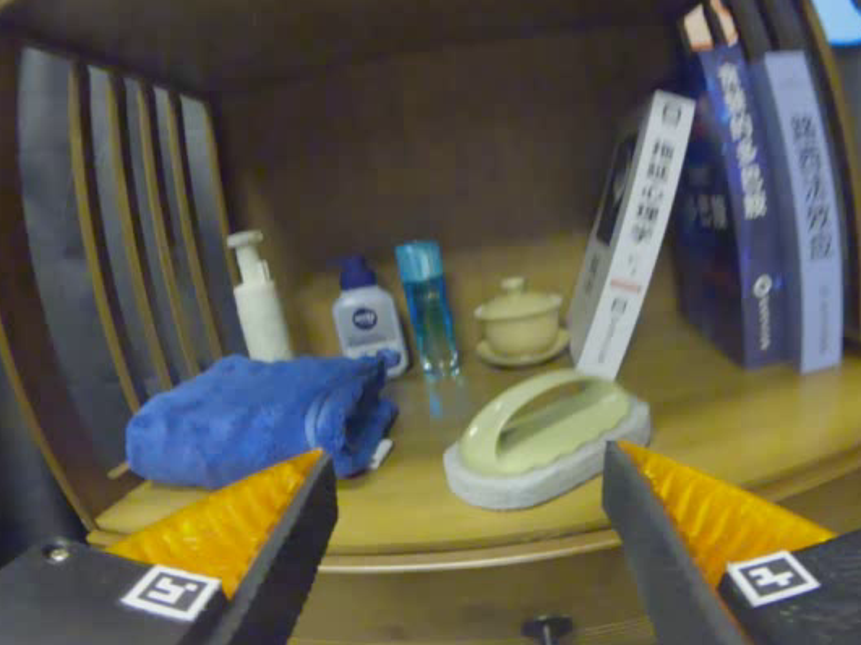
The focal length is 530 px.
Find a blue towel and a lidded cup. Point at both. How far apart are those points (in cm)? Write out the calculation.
Blue towel: at (253, 415), depth ≈ 28.4 cm
Lidded cup: at (521, 320), depth ≈ 44.4 cm
Gap in the image plane ≈ 17.8 cm
Depth gap = 44.4 − 28.4 = 16.0 cm
Distance = √(gap in the image plane² + depth gap²) = √(17.8² + 16.0²) = 23.9 cm
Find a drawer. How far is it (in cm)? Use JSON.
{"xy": [456, 606], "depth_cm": 20.2}
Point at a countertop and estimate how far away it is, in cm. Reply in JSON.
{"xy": [780, 412], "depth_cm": 27.3}
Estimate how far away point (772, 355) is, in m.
0.340
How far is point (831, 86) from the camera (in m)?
0.287
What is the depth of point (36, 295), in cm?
24.2
